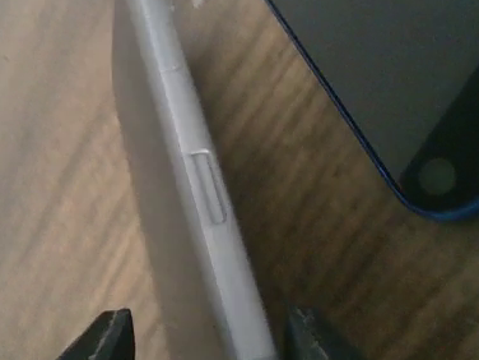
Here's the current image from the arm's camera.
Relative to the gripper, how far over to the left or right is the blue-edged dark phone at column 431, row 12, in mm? Right by 46 millimeters.
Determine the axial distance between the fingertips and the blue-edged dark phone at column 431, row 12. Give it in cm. Around 3.4 centimeters.
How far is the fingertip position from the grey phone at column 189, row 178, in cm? Around 3.1 centimeters.
